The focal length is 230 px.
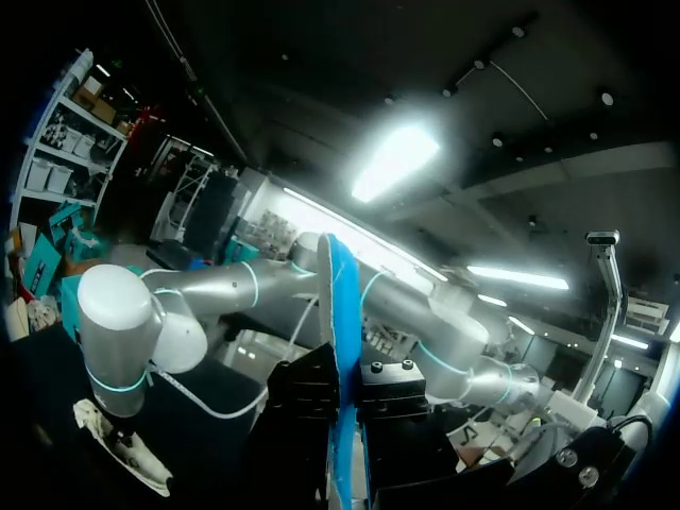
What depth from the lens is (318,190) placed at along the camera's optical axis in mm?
5771

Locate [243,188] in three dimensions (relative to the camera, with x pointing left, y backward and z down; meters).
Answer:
(0.889, -1.723, -0.634)

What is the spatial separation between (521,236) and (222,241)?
4.578 meters

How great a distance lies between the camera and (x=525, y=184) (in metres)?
1.815

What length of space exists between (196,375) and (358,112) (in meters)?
3.146

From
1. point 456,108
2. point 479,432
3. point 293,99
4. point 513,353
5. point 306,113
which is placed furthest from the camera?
point 513,353

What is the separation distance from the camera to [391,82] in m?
1.819

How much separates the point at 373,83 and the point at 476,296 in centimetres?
688.1

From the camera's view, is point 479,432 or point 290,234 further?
point 290,234

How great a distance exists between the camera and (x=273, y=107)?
3140 mm

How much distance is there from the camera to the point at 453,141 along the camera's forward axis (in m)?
2.236

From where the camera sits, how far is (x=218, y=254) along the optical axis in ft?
5.671

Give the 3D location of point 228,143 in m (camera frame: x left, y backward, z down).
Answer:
(2.955, -4.504, -2.961)

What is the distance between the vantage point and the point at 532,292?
4396 mm

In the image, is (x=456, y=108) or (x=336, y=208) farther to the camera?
(x=336, y=208)

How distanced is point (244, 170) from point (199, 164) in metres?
2.741

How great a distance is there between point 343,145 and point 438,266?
168.81 inches

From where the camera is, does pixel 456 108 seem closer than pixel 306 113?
Yes

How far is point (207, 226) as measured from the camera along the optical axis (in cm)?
160.8

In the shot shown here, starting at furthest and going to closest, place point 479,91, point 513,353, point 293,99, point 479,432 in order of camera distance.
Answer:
point 513,353 → point 293,99 → point 479,432 → point 479,91

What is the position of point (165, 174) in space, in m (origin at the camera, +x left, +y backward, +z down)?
(3.701, -3.195, -1.778)

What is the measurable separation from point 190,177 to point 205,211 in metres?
2.643

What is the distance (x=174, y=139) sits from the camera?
3.098 m
